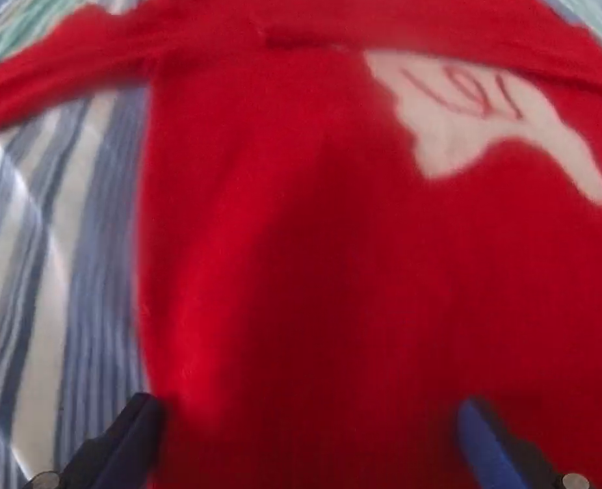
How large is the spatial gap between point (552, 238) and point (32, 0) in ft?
1.719

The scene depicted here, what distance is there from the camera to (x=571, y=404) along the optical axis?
0.328ft

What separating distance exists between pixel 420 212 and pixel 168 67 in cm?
15.1

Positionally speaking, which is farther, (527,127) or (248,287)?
(527,127)

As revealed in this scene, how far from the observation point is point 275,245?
12.6 cm

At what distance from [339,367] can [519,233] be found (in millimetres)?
84

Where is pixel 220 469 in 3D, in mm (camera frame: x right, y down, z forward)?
(-21, 58, 91)

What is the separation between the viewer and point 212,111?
0.170 m

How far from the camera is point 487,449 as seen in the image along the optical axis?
8.0cm

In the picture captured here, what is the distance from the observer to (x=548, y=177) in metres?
0.148

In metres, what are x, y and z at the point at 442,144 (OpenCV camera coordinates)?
(0.058, -0.042, 0.156)

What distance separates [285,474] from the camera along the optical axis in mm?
91

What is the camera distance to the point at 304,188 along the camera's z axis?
0.462ft

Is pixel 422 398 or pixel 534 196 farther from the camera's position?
pixel 534 196

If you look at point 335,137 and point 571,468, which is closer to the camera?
point 571,468

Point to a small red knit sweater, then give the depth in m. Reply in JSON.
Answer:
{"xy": [314, 250], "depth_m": 0.126}

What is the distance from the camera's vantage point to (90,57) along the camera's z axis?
204mm
